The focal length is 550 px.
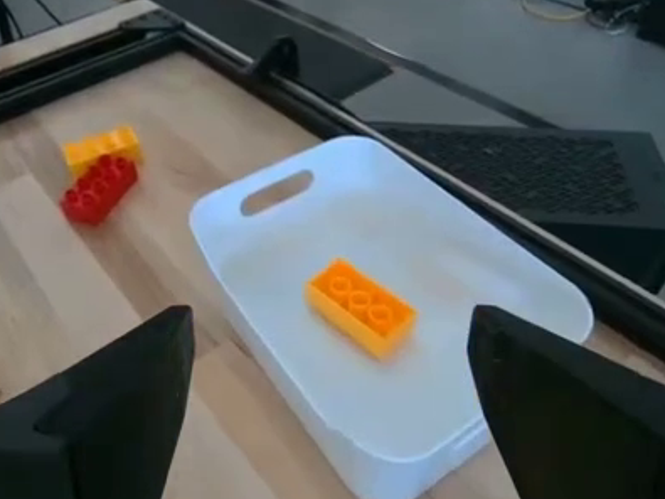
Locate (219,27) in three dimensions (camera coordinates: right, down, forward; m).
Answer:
(-0.546, -1.066, 2.551)

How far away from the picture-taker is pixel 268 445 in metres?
0.304

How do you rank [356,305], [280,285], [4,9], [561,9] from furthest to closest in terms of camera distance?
[561,9] > [4,9] > [280,285] > [356,305]

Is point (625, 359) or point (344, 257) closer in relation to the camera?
point (625, 359)

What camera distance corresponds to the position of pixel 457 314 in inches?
13.90

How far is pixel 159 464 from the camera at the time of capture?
8.3 cm

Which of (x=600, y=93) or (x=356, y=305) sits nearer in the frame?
(x=356, y=305)

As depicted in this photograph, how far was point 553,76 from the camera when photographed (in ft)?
7.312

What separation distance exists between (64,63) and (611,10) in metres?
2.705

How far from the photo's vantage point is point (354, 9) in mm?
2685

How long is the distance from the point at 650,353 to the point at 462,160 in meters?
0.594

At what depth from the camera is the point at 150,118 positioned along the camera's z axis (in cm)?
52.8

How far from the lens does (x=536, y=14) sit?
2620 millimetres

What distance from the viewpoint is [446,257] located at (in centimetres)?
35.0

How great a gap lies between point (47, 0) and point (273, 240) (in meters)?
3.128

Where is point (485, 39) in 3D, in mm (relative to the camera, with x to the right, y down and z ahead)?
(669, -926, 2444)

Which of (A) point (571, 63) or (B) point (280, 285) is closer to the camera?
(B) point (280, 285)

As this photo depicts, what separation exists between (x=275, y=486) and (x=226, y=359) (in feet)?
0.277

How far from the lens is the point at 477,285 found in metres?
0.337

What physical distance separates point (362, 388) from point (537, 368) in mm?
250

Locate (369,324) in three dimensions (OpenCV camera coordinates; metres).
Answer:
(0.021, 0.045, 0.334)

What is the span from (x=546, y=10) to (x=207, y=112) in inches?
102.13

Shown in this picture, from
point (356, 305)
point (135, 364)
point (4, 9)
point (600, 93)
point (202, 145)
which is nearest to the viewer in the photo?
point (135, 364)
